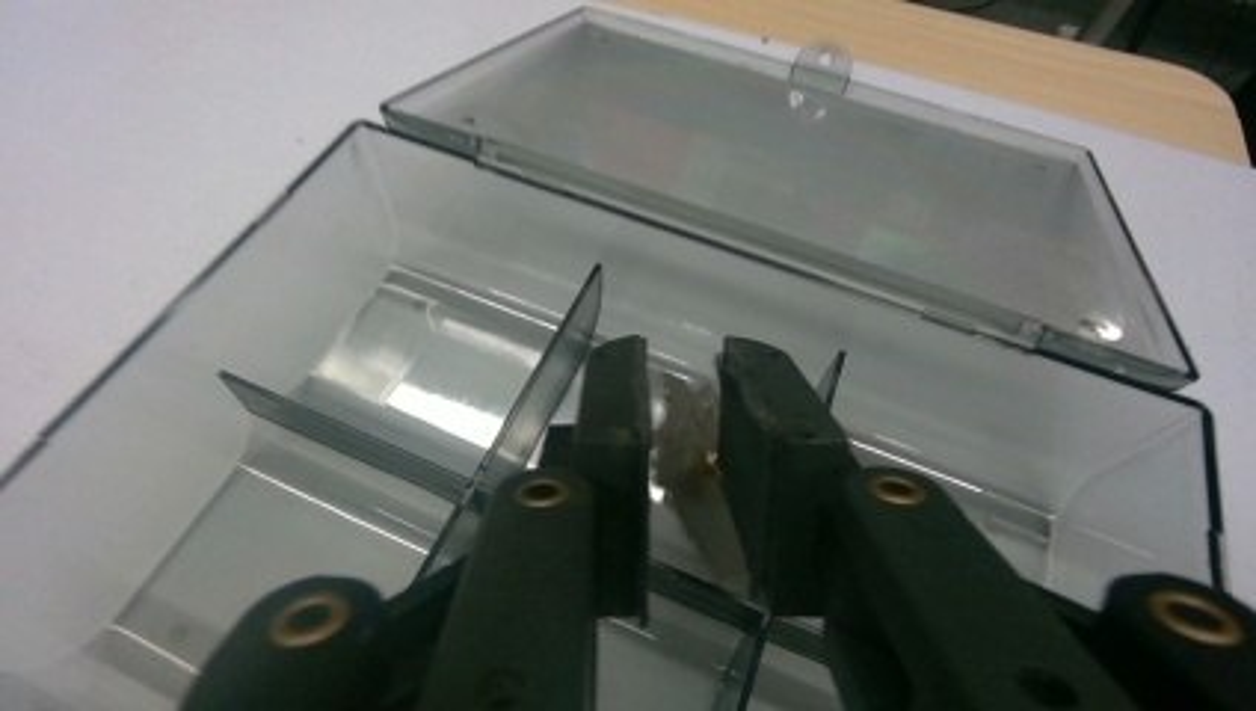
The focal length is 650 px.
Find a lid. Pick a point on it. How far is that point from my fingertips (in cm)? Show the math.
Where the fingertips would meet: at (677, 392), depth ≈ 11.2 cm
Lid: at (916, 202), depth ≈ 19.9 cm
Ahead = object depth − fingertip depth = 19.9 − 11.2 = 8.7 cm
Right of the fingertips ≈ 8.1 cm
Down from the fingertips ≈ -5.4 cm
Total distance = √(ahead² + right² + down²) = √(8.7² + 8.1² + (-5.4)²) = 13.1 cm
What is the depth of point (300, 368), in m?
0.158
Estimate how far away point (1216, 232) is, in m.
0.209
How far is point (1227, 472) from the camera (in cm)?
16.3
